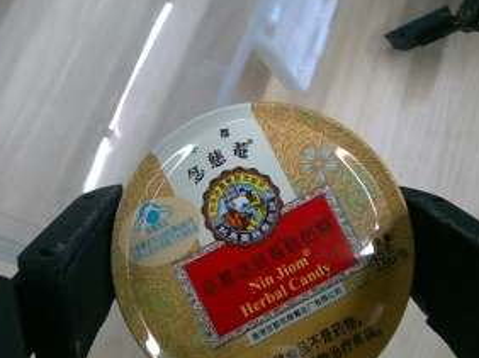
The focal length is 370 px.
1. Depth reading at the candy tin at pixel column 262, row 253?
I'd estimate 8.1 centimeters.
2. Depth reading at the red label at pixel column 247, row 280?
I'd estimate 8.0 centimeters.
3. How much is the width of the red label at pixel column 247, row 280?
Roughly 1.4 centimeters.
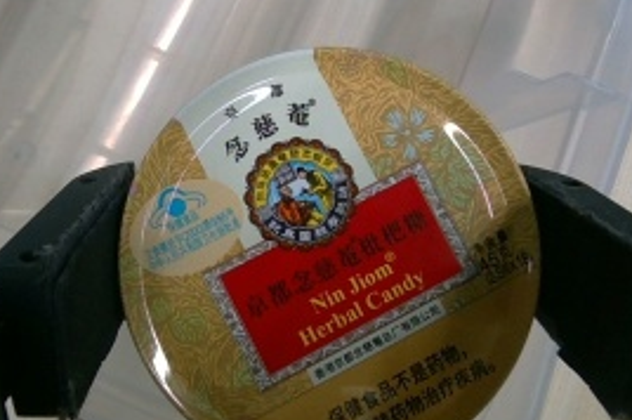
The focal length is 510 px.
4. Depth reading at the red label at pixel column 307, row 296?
I'd estimate 8.0 centimeters.
